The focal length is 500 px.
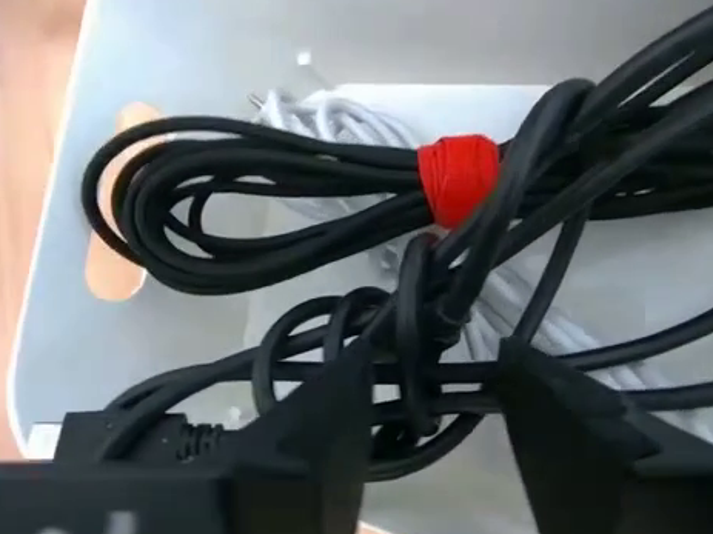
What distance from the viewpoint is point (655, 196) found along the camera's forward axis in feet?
0.41

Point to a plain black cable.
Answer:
(422, 320)

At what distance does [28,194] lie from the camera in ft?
0.88

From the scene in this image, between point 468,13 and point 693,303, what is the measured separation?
119 mm

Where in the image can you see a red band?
[456, 168]

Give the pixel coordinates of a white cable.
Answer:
[310, 117]

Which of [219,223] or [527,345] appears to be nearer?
[527,345]

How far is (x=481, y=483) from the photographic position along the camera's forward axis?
0.15 metres

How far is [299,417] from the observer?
6.8cm

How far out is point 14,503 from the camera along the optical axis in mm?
36

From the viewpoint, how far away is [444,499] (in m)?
0.16

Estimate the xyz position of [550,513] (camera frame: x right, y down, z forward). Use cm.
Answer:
(3.2, 4.0, 7.8)

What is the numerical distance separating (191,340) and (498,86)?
0.476ft

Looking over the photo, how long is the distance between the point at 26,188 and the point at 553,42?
0.861 feet

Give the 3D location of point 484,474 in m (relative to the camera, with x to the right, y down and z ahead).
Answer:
(0.040, 0.065, 0.153)

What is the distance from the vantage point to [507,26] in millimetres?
163

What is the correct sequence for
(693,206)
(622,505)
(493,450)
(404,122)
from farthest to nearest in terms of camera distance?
1. (404,122)
2. (493,450)
3. (693,206)
4. (622,505)

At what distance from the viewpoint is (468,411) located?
111mm

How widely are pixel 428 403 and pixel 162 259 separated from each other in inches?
3.43
